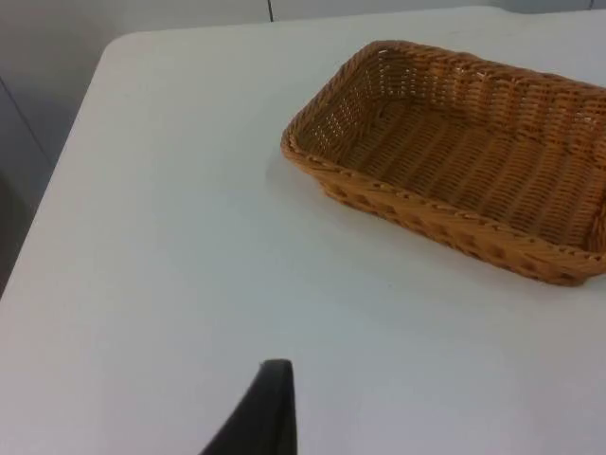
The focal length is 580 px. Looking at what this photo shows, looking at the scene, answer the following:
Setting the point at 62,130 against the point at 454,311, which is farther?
the point at 62,130

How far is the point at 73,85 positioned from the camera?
2.735ft

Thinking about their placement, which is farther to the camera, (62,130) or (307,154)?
(62,130)

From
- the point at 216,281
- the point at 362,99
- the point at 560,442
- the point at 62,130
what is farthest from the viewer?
the point at 62,130

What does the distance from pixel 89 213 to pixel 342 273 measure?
252 mm

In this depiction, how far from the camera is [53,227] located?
1.800ft

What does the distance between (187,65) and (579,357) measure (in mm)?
534

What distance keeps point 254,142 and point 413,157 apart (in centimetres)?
16.5

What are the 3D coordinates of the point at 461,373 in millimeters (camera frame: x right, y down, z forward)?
(112, 98, 421)

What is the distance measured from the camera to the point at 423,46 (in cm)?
59.9

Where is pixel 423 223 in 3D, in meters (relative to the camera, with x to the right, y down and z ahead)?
(0.099, -0.012, 0.490)

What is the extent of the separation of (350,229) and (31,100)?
0.582 m

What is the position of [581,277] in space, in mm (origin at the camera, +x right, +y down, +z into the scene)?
(206, 29, 439)

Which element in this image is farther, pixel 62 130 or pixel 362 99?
pixel 62 130

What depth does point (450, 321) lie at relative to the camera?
1.475 feet

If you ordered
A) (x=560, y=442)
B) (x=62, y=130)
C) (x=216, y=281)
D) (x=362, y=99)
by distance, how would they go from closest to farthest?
(x=560, y=442), (x=216, y=281), (x=362, y=99), (x=62, y=130)

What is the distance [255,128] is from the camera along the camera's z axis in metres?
0.623

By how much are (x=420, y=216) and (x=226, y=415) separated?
0.213 m

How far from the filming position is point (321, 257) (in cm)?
50.1

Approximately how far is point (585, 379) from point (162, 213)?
1.246 ft

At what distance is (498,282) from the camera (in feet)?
1.544

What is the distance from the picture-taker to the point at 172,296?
0.486 m

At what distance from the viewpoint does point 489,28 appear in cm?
71.5
